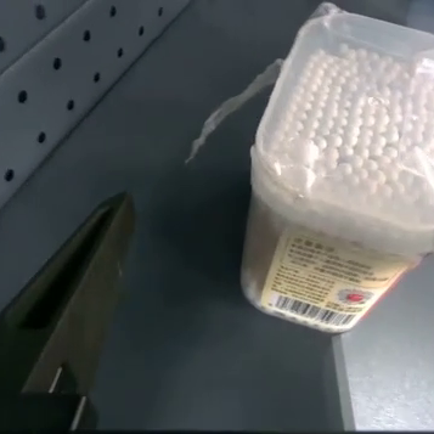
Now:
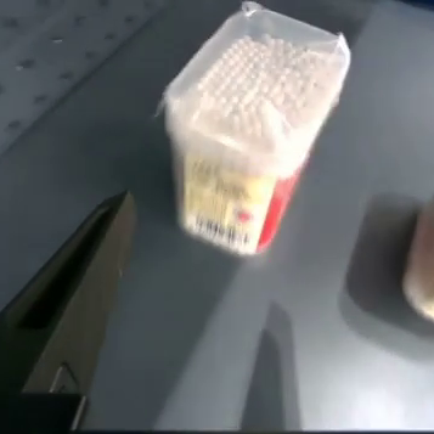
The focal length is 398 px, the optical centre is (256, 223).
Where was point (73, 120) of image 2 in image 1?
[82, 162]
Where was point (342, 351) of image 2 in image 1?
out of view
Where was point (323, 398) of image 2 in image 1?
out of view
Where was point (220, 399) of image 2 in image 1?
out of view
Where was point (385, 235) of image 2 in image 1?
out of view
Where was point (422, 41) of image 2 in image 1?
out of view
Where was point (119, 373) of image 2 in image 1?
out of view
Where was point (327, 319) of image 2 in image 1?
out of view
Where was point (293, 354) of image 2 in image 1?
out of view
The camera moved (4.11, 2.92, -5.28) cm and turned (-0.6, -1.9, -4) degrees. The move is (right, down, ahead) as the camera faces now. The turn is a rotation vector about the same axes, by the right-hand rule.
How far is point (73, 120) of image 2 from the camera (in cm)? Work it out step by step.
In image 1: (82, 162)
Lens distortion: small
Without the rotation = (82, 162) rotated by (0.6, 1.9, 4) degrees = (102, 147)
Parallax in x = 102 - 73 = 29 px
Pixels from centre = 102 - 256 = -154 px
Depth = (focal length * move right - pixels from centre * move ahead) / parallax = (398 * 4.11 - (-154) * (-5.28)) / 29 = (1635.78 - 813.12) / 29 = 822.66 / 29 = 28.4 cm
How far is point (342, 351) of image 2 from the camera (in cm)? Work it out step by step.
In image 1: out of view, so can't triangulate
Depth ~ 20.9 cm
